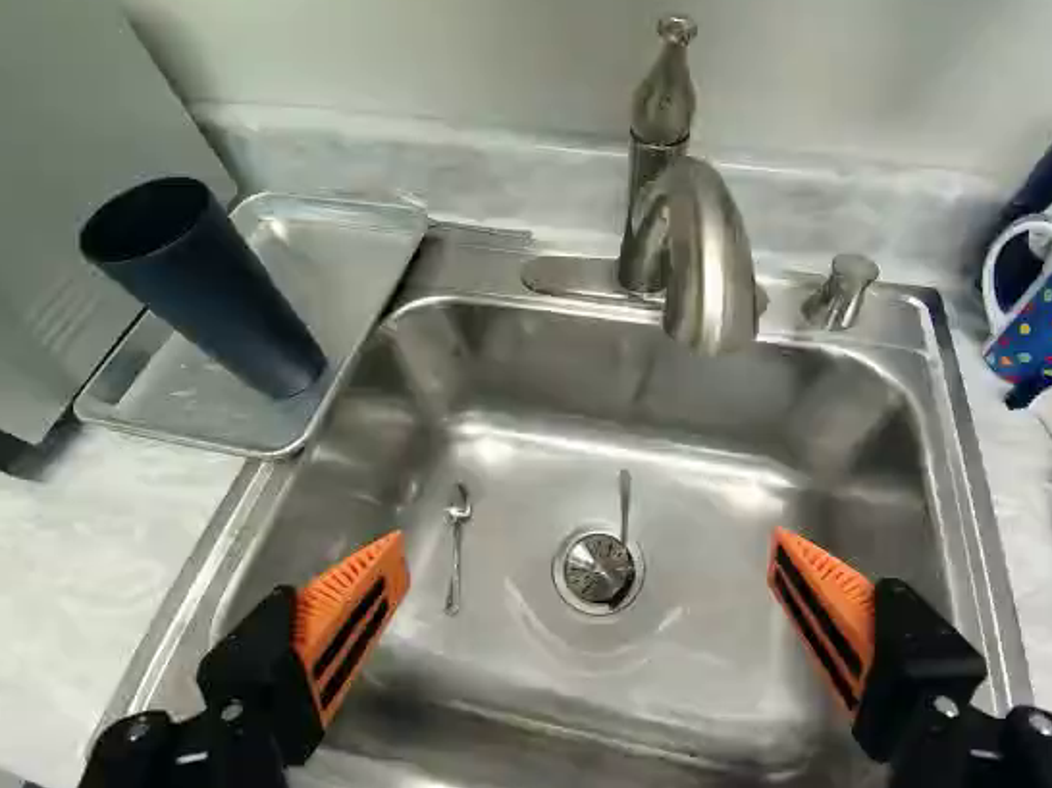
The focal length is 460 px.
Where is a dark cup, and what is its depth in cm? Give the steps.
Position in the image: (170, 210)
Edge pixels: (178, 329), (245, 245)
Size in the image = sqrt((245 - 178)^2 + (329 - 245)^2) = 107 px
Real size: about 8.0 cm
Distance from the camera = focal length * real size / size in the image = 460 * 8.0 / 107 = 34.4 cm
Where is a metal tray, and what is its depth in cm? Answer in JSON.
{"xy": [338, 255], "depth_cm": 53.1}
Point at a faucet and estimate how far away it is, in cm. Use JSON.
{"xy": [684, 236], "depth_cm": 24.4}
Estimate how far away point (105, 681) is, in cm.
32.2
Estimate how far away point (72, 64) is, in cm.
35.0
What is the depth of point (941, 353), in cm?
44.8
